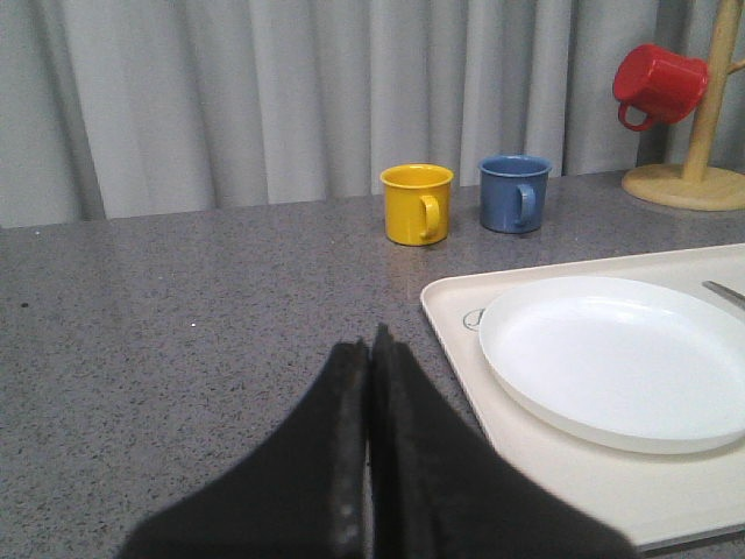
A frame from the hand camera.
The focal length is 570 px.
Planning a pinch grasp on the blue mug @ 513,179: how wide is it? Answer in a sentence.
Answer:
I'd put it at 6.6 centimeters.
Looking at this photo, what's the depth of the pale wooden mug tree? Tell me briefly.
Answer:
Approximately 68.9 centimeters.
